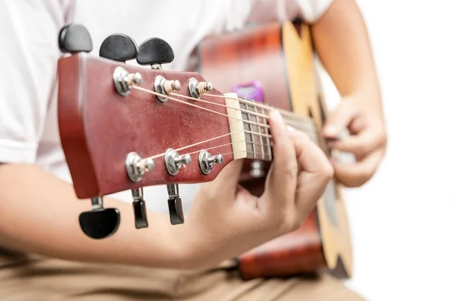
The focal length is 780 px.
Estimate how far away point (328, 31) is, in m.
1.141
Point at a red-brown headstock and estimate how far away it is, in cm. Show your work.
Location: (132, 128)
Opposite edges: (58, 110), (231, 152)
Size in pixels = sqrt((231 - 58)^2 + (152 - 110)^2) = 178 px
Physical size ≈ 11.4 cm
Distance = focal length * physical size / size in pixels = 780 * 11.4 / 178 = 50.0 cm
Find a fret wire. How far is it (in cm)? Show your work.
Location: (251, 130)
Opposite edges: (246, 102), (255, 158)
Size in pixels = sqrt((255 - 246)^2 + (158 - 102)^2) = 57 px
Physical size ≈ 4.9 cm
Distance = focal length * physical size / size in pixels = 780 * 4.9 / 57 = 67.1 cm
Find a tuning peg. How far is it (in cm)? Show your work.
Location: (99, 220)
Opposite edges: (80, 225), (120, 216)
Size in pixels = sqrt((120 - 80)^2 + (225 - 216)^2) = 41 px
Physical size ≈ 2.6 cm
Distance = focal length * physical size / size in pixels = 780 * 2.6 / 41 = 49.5 cm
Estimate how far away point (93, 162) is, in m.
0.480
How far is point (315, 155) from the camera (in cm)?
76.9
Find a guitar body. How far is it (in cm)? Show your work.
Location: (302, 96)
Opposite edges: (255, 28), (313, 272)
Size in pixels = sqrt((313 - 255)^2 + (272 - 28)^2) = 251 px
Physical size ≈ 30.0 cm
Distance = focal length * physical size / size in pixels = 780 * 30.0 / 251 = 93.2 cm
